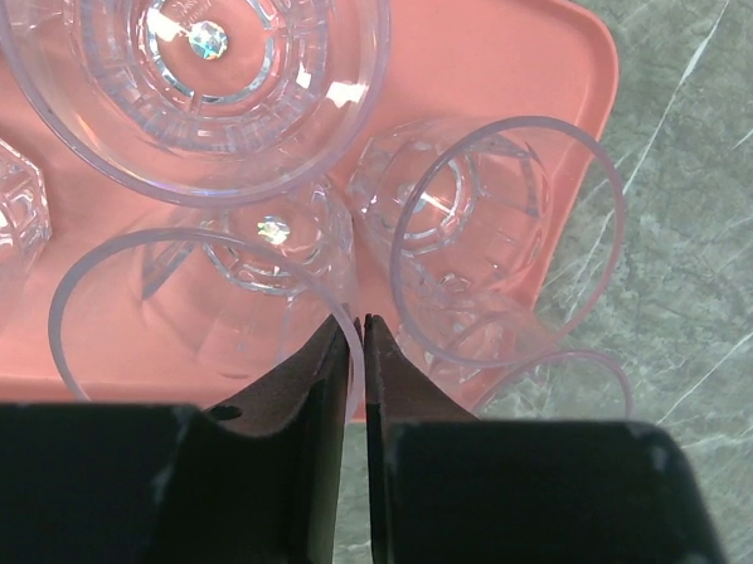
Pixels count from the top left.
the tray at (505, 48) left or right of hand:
right
